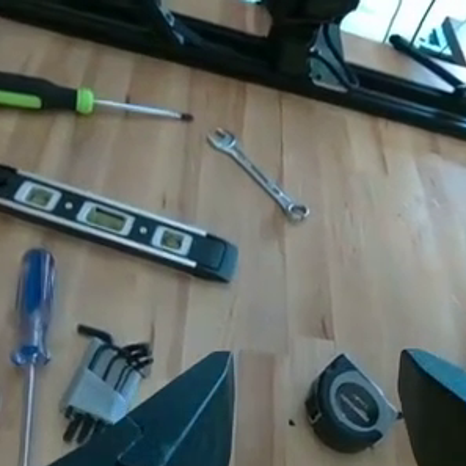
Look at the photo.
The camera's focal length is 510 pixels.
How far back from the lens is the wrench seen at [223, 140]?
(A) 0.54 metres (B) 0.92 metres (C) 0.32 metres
(A)
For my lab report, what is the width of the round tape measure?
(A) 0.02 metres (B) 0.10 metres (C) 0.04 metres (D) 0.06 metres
(D)
